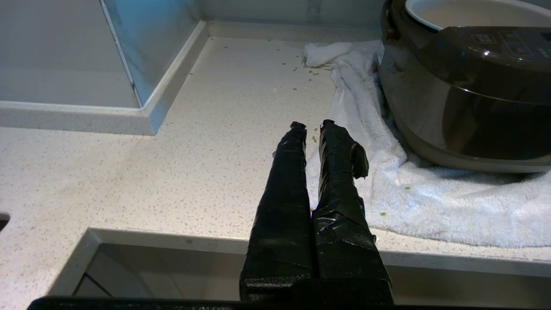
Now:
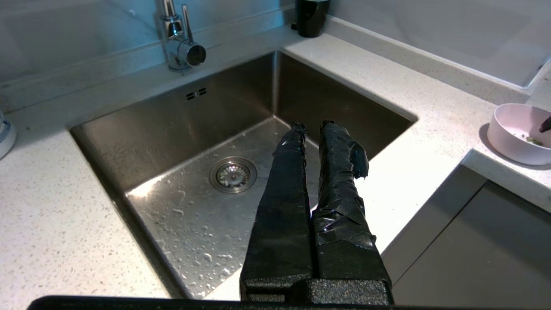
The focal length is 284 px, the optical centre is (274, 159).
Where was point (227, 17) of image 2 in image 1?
out of view
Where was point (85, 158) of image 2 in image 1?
out of view
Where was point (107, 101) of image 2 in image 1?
out of view
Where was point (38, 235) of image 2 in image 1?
out of view
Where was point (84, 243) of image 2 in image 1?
out of view
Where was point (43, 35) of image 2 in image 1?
out of view
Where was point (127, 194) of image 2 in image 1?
out of view
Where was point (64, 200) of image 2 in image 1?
out of view
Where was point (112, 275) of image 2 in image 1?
out of view
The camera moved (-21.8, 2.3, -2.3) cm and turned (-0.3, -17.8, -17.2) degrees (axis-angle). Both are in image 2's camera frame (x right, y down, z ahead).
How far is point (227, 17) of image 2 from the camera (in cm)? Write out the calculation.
In image 1: out of view, so can't triangulate
Estimated depth ~ 68.5 cm
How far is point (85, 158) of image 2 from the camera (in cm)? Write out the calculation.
In image 1: out of view, so can't triangulate
Estimated depth ~ 42.6 cm
